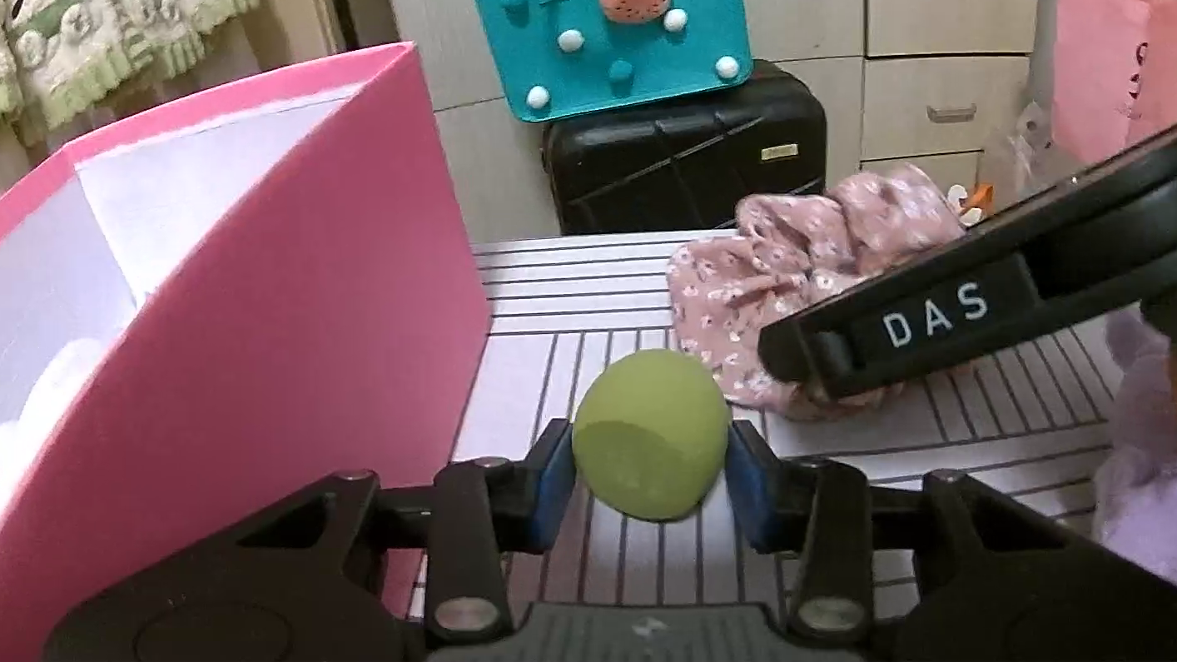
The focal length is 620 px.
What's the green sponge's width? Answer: approx. 1.4 inches
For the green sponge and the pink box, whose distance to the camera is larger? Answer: the green sponge
